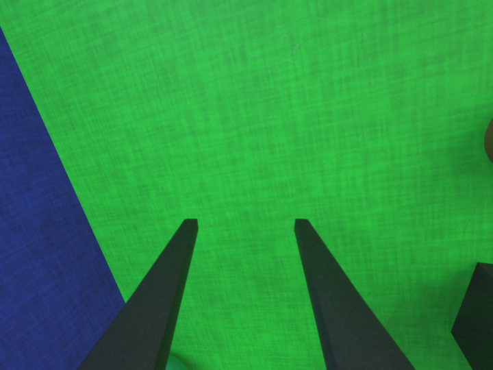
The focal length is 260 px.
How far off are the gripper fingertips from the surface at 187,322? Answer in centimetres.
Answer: About 13.6 cm straight-line.
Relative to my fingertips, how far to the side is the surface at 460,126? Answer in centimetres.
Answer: Roughly 10.4 cm right.
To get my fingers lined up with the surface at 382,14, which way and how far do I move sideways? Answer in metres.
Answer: That's 0.062 m right.
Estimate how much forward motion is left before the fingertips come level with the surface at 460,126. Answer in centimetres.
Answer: Roughly 1.9 cm ahead of the tips.
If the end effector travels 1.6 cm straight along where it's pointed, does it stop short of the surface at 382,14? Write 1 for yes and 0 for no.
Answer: 1
